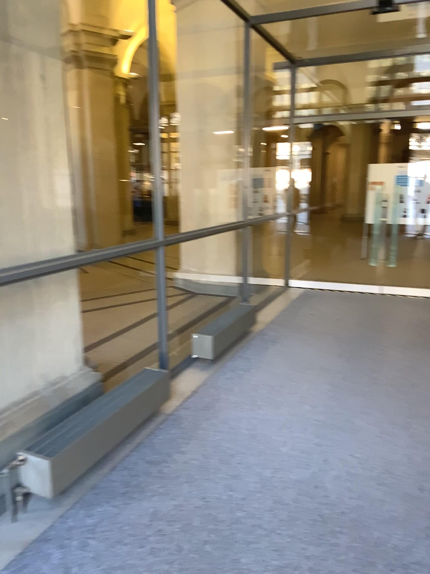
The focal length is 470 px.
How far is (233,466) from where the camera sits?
2.63 meters

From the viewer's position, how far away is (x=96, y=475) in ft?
8.43

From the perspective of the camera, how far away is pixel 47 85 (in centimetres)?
298

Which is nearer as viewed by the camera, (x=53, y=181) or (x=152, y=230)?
(x=53, y=181)

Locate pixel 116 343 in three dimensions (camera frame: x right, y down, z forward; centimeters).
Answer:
(-96, 61, 465)

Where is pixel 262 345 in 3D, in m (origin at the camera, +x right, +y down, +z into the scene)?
(0.47, 0.63, 4.61)

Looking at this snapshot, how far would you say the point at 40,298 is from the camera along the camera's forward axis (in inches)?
120

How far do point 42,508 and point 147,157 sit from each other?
7.73ft

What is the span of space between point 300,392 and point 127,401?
135cm

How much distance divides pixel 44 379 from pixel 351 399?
214 cm

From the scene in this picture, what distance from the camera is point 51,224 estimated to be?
3.11 meters

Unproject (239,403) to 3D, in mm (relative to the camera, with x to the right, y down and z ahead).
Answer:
(183, 878, 3396)

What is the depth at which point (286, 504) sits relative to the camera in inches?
91.4

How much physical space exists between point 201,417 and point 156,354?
628mm

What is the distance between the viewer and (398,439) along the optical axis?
291cm

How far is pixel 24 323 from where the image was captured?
295cm

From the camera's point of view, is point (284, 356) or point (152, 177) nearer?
point (152, 177)

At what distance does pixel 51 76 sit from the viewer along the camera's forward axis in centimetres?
301

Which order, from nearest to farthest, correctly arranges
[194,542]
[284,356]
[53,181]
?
[194,542] < [53,181] < [284,356]

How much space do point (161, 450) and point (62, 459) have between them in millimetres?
631

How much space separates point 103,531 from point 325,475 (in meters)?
1.17

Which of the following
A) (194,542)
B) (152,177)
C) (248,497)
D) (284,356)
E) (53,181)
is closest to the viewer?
(194,542)
